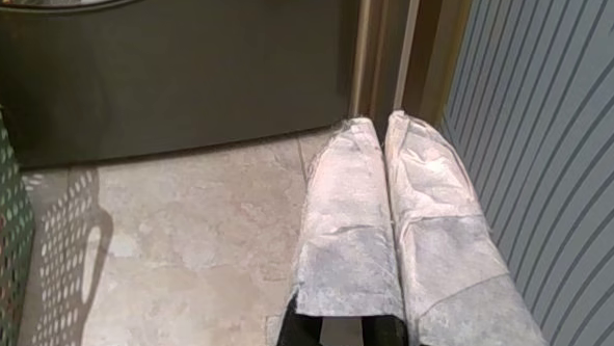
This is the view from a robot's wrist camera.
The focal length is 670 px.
Question: Which is the closer of the two, point (172, 25) or point (85, 150)?
A: point (85, 150) B: point (172, 25)
Answer: B: point (172, 25)

Question: Length of the straight line joining point (237, 259) and point (216, 114)?
A: 204mm B: 116mm
Answer: A: 204mm

Question: Which lies at the greater depth: point (82, 80) or point (199, 159)?
A: point (199, 159) B: point (82, 80)
Answer: A: point (199, 159)

Question: How far away from the viewer does point (196, 236) sit?
A: 931mm B: 604mm
Answer: A: 931mm

Question: Tell me the distance from the viewpoint to point (237, 259).
A: 908mm B: 1465mm
Answer: A: 908mm

Question: Does point (216, 114) sit beyond the 500mm mark from the camera?
A: No B: Yes
Answer: B: Yes

Question: Straight-line distance, point (199, 159) to point (196, 236)?
A: 65mm B: 32mm C: 134mm
Answer: C: 134mm

